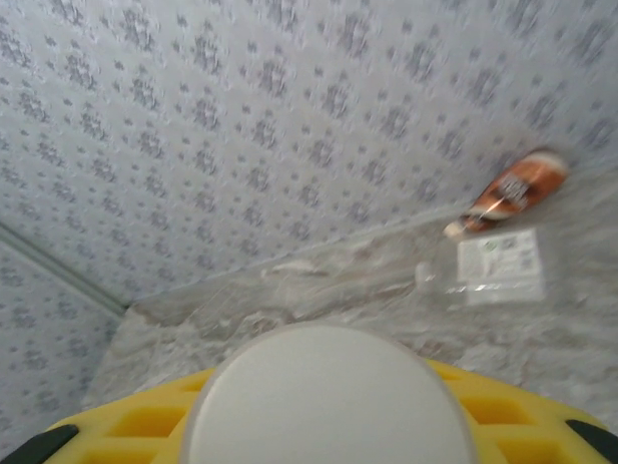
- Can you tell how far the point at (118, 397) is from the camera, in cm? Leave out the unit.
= 72.4
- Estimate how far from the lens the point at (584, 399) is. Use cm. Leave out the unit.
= 36.0
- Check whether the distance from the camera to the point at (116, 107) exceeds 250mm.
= yes
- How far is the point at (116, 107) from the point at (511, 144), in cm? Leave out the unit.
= 56.1
